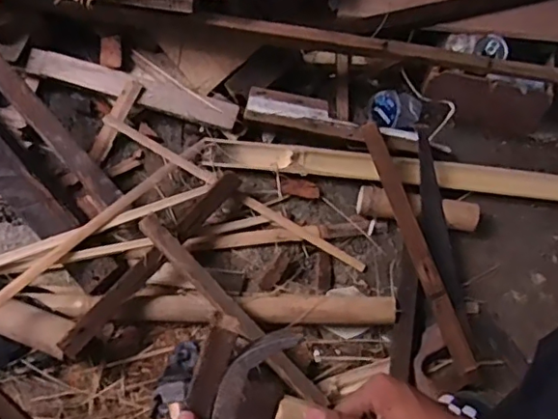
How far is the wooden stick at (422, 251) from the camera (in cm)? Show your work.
Endpoints: (367, 123), (469, 373)
Physical size ≈ 39.8 cm
Size in pixels = √((469 - 367)² + (373 - 123)²) = 270 px
Focal length ≈ 570 px
Depth = focal length × physical size / size in pixels = 570 × 39.8 / 270 = 84.0 cm
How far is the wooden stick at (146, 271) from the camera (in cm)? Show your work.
Endpoints: (236, 175), (63, 352)
Physical size ≈ 35.4 cm
Size in pixels = √((236 - 63)² + (352 - 175)²) = 248 px
Depth = focal length × physical size / size in pixels = 570 × 35.4 / 248 = 81.4 cm
